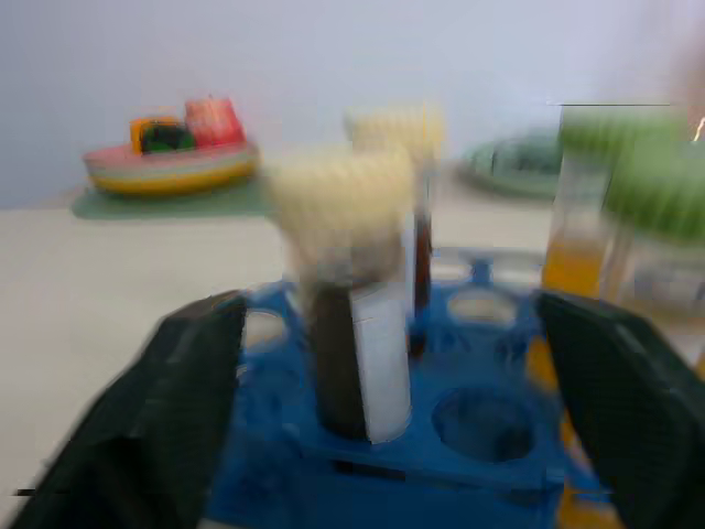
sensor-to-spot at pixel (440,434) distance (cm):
12
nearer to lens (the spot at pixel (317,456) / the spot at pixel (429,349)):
spot at pixel (317,456)
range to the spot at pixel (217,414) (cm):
8
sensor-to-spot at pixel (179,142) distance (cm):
49
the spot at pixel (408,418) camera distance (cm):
11
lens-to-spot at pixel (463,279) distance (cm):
19
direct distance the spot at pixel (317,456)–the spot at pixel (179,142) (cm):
46
